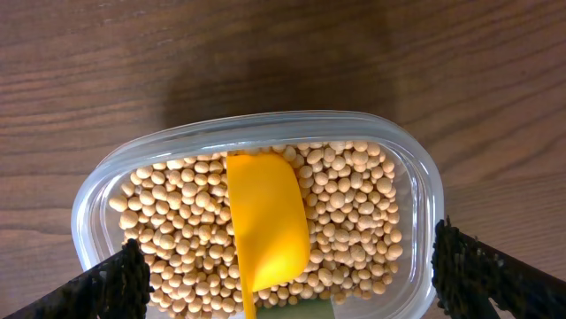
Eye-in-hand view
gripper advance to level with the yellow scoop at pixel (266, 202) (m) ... 0.035
